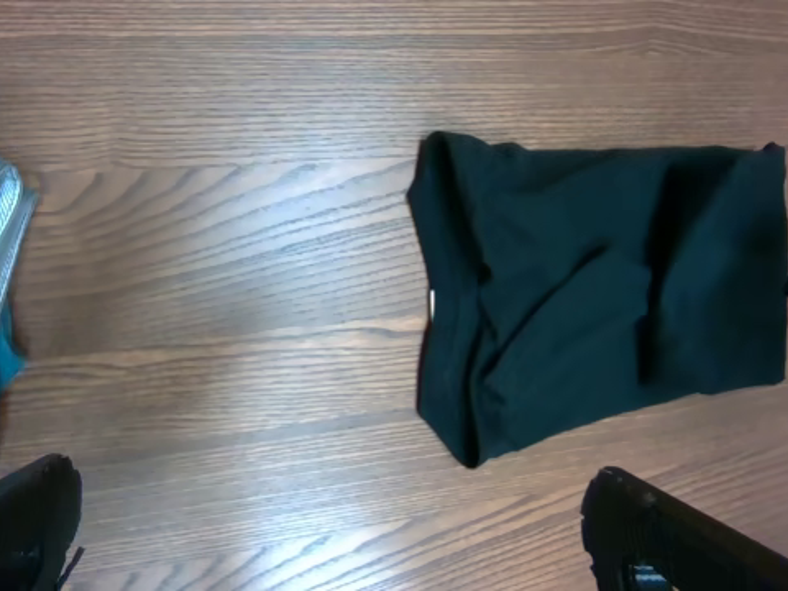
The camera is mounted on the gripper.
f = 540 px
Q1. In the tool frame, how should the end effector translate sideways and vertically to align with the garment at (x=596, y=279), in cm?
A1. 21.7 to the right and 11.0 down

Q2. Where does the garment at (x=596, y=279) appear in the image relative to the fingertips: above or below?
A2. above

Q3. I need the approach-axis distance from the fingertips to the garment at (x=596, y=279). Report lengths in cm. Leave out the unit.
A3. 33.3

